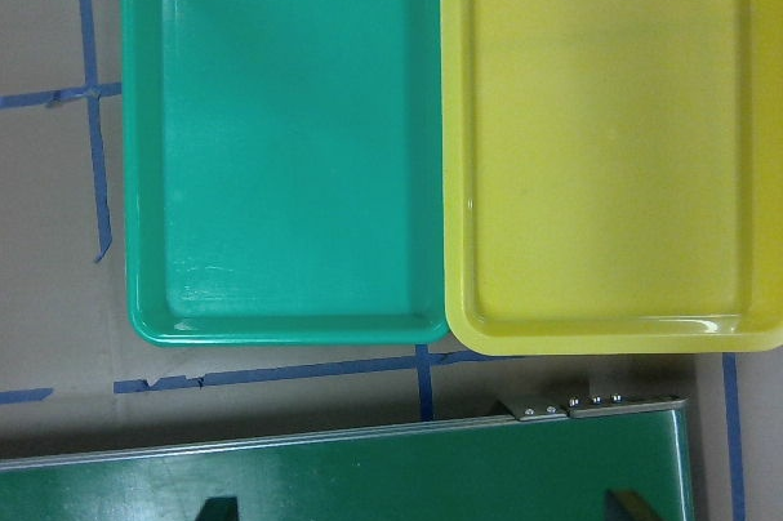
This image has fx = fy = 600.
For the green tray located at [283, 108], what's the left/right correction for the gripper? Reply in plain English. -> The horizontal offset in the image from the tool tip to the green tray located at [283, 108] is 8.3 centimeters left.
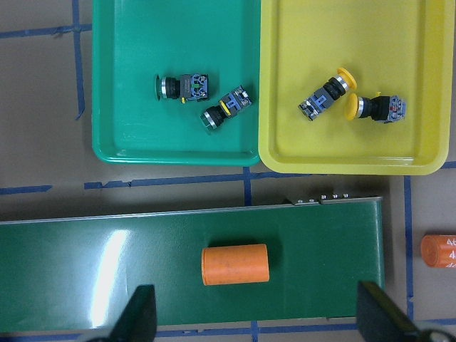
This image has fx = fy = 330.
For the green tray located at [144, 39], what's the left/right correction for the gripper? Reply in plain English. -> The horizontal offset in the image from the tool tip to the green tray located at [144, 39] is 13.9 centimeters left.
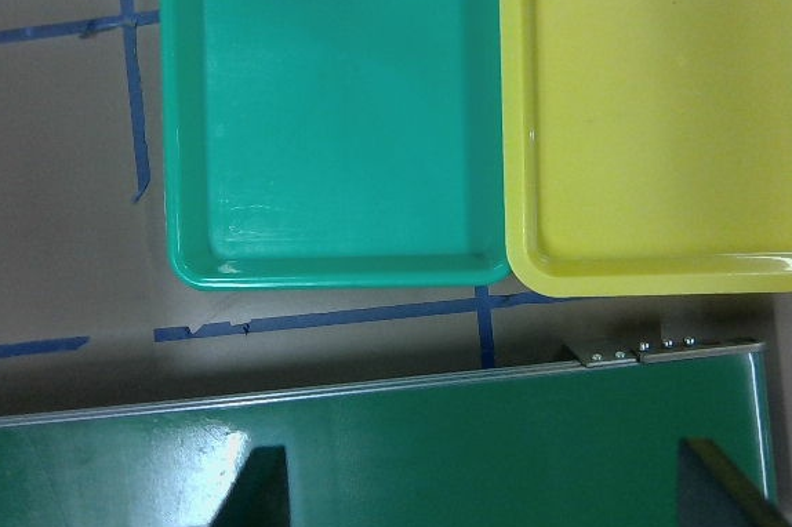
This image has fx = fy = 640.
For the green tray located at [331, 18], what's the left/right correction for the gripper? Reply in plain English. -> The horizontal offset in the image from the tool tip to the green tray located at [331, 18] is 8.6 centimeters left.
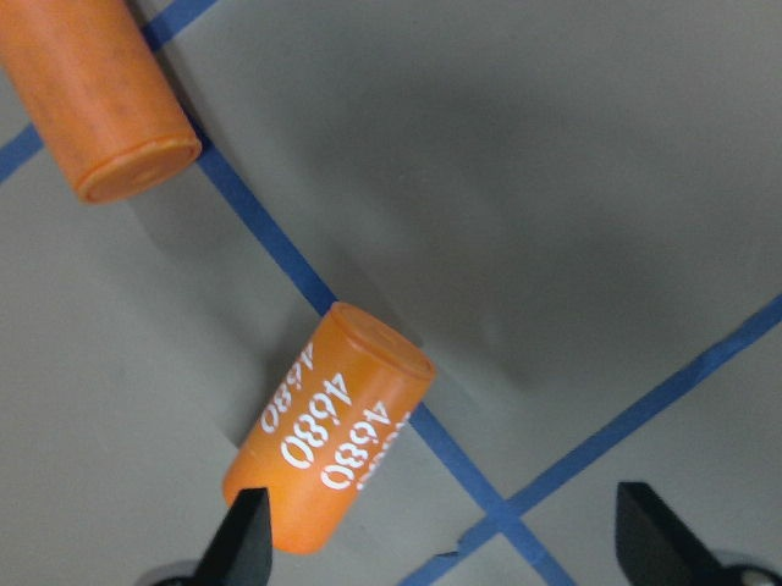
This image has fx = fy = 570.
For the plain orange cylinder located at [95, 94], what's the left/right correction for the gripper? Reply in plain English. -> The horizontal offset in the image from the tool tip to the plain orange cylinder located at [95, 94] is 10.8 centimeters left.
